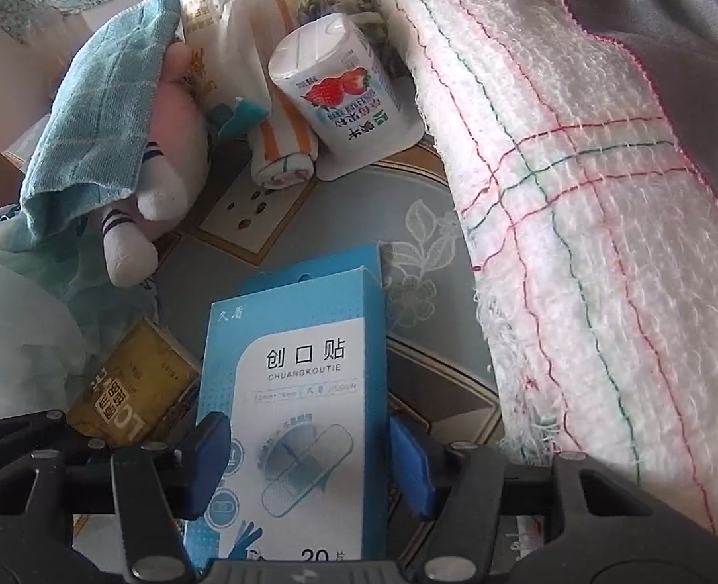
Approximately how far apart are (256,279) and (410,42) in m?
0.14

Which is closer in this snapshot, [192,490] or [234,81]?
[192,490]

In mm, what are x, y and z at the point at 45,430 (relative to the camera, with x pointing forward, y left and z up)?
(164, 124, -55)

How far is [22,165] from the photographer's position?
0.53 m

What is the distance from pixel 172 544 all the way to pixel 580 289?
0.12 metres

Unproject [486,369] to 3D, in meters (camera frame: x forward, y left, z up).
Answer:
(0.178, -0.047, -0.028)

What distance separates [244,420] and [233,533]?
0.04 meters

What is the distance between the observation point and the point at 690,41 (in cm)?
17.5

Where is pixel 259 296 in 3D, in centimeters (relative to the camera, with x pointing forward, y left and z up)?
(17.6, 3.5, -0.2)

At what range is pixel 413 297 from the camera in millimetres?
205

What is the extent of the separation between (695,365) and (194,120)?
0.25m

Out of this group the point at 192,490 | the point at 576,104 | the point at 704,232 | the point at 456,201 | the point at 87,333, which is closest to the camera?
the point at 192,490

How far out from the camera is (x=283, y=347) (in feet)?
0.51

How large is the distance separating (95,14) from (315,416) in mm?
2081

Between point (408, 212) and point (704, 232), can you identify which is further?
point (408, 212)

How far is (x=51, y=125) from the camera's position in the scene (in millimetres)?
209

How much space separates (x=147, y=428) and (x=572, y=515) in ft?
0.55

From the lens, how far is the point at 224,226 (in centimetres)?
28.0

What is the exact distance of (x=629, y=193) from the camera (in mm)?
137

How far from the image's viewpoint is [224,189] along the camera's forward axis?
297mm

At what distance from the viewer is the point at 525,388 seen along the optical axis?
14.4 centimetres

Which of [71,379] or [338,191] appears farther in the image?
[338,191]

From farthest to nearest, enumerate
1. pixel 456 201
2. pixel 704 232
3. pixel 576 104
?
pixel 456 201 > pixel 576 104 > pixel 704 232
